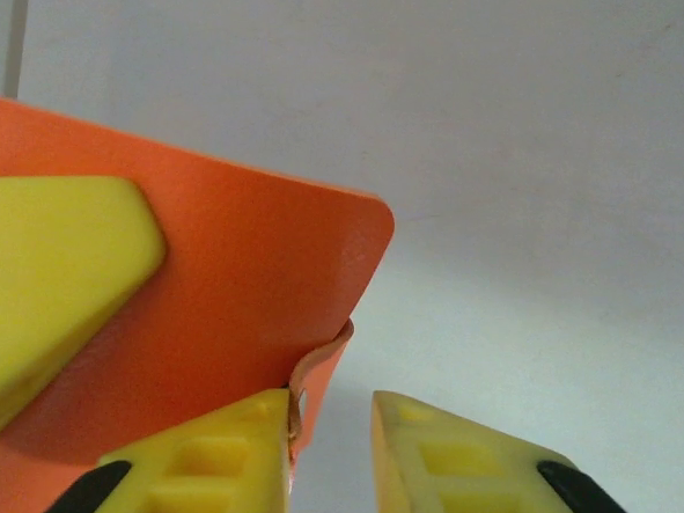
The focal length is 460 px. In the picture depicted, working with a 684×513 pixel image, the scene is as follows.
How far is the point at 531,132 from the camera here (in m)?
0.20

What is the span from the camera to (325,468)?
254mm

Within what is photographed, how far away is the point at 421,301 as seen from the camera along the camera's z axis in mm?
225

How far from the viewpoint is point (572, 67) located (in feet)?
0.63

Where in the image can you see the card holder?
(217, 297)

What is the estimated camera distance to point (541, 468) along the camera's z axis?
6.3 centimetres

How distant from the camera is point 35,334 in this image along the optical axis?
2.38 inches

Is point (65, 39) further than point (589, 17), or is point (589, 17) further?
point (65, 39)

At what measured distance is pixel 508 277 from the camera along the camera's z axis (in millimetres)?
204

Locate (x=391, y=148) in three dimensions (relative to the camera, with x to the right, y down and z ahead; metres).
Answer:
(0.026, -0.056, 0.235)

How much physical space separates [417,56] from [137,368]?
201 mm

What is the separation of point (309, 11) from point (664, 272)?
22.4 cm

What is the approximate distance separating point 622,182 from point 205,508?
0.620 ft

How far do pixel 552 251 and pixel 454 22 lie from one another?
118mm

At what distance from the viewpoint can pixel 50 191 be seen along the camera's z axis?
0.216ft

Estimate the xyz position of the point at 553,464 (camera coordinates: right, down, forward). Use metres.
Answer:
(0.030, 0.029, 0.065)

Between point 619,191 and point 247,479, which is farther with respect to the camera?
point 619,191

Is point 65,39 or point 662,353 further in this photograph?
point 65,39
